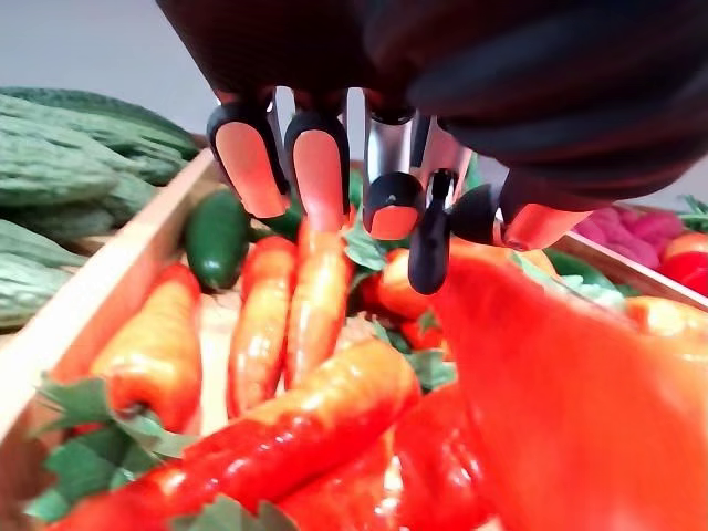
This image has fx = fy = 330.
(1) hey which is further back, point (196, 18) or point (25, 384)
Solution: point (25, 384)
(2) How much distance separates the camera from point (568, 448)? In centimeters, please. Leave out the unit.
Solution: 7.6
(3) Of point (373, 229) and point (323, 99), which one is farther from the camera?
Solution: point (373, 229)
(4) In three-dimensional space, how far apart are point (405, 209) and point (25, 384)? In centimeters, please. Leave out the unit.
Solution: 11.3
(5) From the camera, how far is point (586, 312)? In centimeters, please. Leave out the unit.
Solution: 8.2
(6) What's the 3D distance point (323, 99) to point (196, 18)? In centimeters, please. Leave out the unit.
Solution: 2.8
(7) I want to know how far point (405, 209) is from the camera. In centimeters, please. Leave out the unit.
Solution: 9.1
